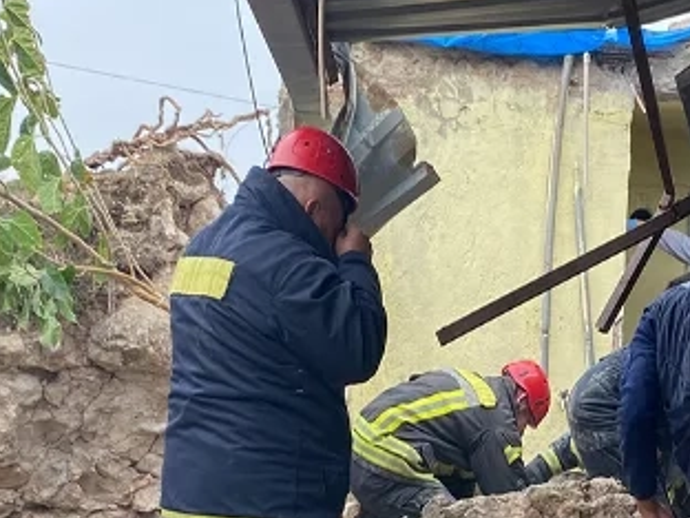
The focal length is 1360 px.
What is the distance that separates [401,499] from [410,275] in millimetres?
2594

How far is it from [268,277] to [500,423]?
9.45 feet

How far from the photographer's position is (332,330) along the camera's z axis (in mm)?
3127

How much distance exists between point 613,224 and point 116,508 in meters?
3.68

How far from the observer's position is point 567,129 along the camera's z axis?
831cm

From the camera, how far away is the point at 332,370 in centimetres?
318

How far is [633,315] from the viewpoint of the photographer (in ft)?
34.4

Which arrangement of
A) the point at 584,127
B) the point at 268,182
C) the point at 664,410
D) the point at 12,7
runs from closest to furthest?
the point at 268,182, the point at 664,410, the point at 12,7, the point at 584,127

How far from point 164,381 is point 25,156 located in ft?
4.20

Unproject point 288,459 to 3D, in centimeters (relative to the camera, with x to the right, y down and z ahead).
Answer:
(-13, 46, 318)

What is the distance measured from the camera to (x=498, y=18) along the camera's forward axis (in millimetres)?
4379

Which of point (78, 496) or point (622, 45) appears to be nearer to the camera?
point (78, 496)

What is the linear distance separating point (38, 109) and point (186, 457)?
2.48 metres

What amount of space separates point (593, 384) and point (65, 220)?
2.35 metres

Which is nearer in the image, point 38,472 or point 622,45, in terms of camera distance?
point 38,472

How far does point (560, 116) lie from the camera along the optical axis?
8281mm

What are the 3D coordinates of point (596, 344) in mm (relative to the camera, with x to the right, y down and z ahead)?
(1573, 536, 8407)

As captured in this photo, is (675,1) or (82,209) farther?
(82,209)

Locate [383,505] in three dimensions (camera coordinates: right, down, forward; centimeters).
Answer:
(17, 105, 581)

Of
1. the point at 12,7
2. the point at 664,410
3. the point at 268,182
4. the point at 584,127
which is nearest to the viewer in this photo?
the point at 268,182

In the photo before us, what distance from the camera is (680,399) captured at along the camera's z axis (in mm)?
3817

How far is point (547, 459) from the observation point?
6.42 meters

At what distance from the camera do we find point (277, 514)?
3.14m
